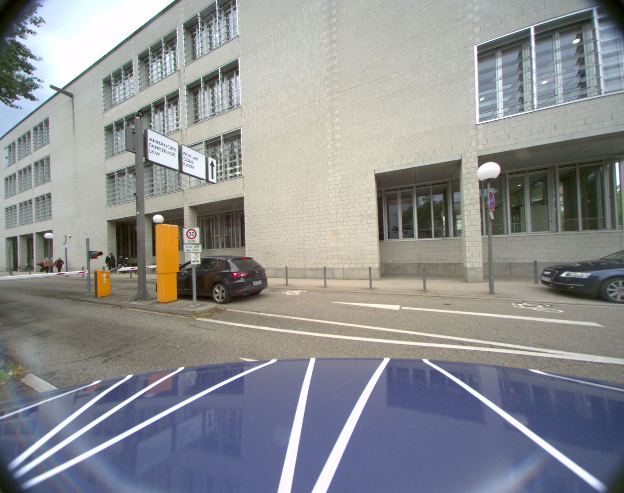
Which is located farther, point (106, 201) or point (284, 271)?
point (106, 201)

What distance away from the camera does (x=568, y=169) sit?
904 cm

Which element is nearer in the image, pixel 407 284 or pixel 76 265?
pixel 407 284

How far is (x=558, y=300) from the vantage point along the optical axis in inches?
259

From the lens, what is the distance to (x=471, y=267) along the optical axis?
8.26 metres

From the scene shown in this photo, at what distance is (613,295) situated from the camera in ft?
17.2

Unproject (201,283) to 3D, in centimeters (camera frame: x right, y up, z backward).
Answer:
(-316, -97, -623)

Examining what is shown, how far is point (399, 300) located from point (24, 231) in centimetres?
4509

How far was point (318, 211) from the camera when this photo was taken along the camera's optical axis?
1089 centimetres

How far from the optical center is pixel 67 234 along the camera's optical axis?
74.8ft

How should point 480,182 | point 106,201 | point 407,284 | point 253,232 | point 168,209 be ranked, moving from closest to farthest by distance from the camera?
point 480,182 < point 407,284 < point 253,232 < point 168,209 < point 106,201

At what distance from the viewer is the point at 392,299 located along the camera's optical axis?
24.3ft

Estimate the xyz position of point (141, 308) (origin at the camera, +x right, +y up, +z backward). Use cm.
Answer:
(-493, -171, -628)

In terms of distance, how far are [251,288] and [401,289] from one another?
5.88 m

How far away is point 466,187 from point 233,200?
11719mm

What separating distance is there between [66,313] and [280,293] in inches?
253

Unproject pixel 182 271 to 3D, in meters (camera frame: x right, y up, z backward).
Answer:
(-4.38, -0.75, -7.34)

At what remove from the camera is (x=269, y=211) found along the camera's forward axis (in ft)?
39.5

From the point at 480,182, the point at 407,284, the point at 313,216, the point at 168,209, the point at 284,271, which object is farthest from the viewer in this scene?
the point at 168,209

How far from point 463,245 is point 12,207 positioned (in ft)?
170

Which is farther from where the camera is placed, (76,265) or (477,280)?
(76,265)

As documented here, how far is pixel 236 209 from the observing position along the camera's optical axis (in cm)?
1623

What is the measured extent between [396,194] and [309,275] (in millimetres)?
6670
